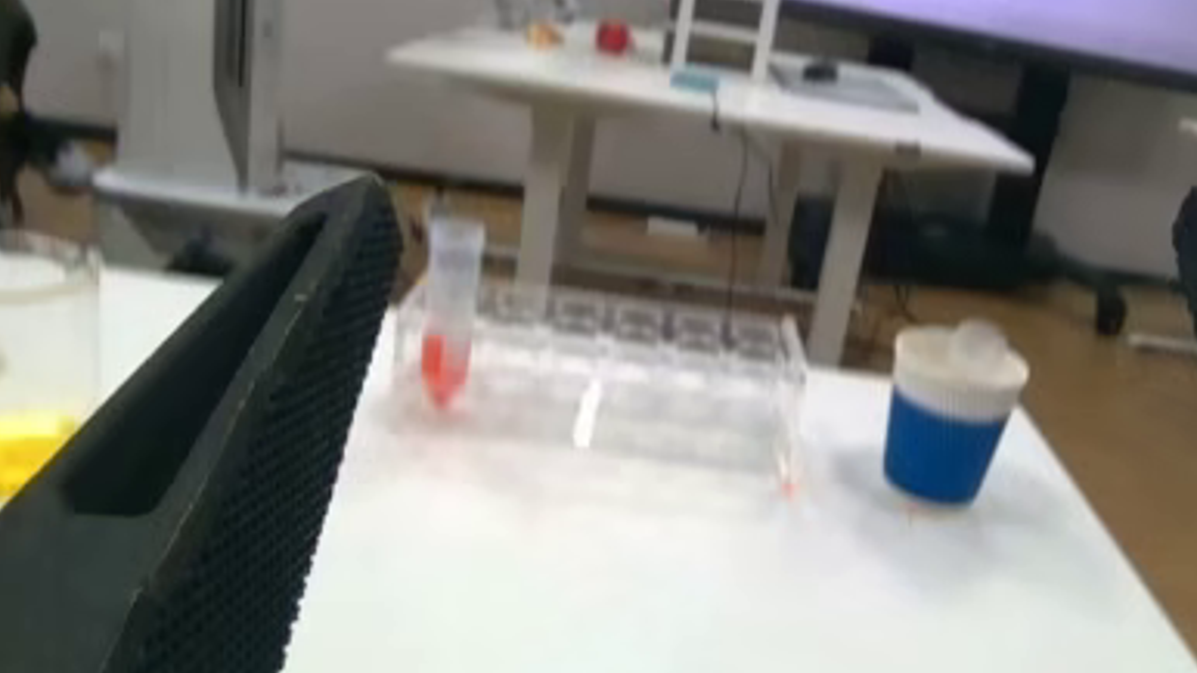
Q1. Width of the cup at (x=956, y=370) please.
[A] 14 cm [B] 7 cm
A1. [B]

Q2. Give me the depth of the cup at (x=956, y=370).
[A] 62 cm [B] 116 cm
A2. [A]

